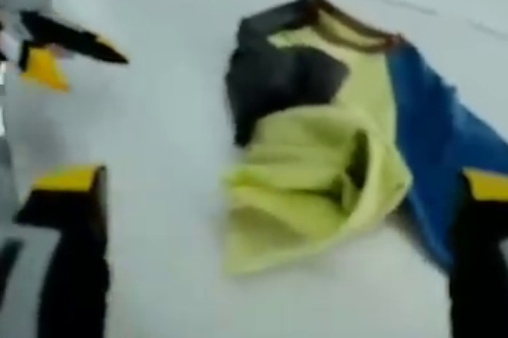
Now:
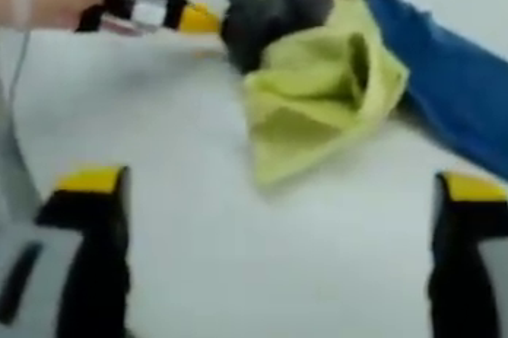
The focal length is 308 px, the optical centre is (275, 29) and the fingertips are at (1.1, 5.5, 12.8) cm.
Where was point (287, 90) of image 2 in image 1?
[272, 182]
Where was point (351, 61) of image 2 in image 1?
[349, 160]
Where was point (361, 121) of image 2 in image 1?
[348, 229]
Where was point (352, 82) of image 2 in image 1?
[346, 186]
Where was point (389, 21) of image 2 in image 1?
[408, 95]
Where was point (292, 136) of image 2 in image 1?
[272, 230]
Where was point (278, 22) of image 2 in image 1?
[280, 92]
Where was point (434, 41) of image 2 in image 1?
[453, 128]
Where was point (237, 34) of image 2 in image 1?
[237, 89]
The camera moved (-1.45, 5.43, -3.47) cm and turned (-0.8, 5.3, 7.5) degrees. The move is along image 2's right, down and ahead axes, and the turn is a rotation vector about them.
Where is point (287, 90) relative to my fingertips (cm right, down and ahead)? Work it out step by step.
Same point in image 1: (272, 182)
Lens distortion: too large to triangulate
Depth by eye ≈ 22.8 cm
Right of the camera = (x - centre x) × depth / focal length = (287 - 275) × 22.8 / 308 = 0.9 cm
Down from the camera = (y - centre y) × depth / focal length = (90 - 29) × 22.8 / 308 = 4.5 cm
From the fingertips = (right, down, depth) - fingertips = (0.9, 4.5, 22.8) - (1.1, 5.5, 12.8) = (-0.2, -1.0, 10.0) cm
Is that point where the fingertips would close? no
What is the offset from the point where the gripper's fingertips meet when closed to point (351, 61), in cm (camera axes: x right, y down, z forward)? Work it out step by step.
Same point in image 1: (349, 160)
Lens distortion: too large to triangulate
Depth by eye ≈ 23.3 cm
Right of the camera ≈ 5.9 cm
Down from the camera ≈ 2.5 cm
From the fingertips = (right, down, depth) - fingertips = (5.9, 2.5, 23.3) - (1.1, 5.5, 12.8) = (4.8, -3.0, 10.5) cm
Is that point where the fingertips would close? no
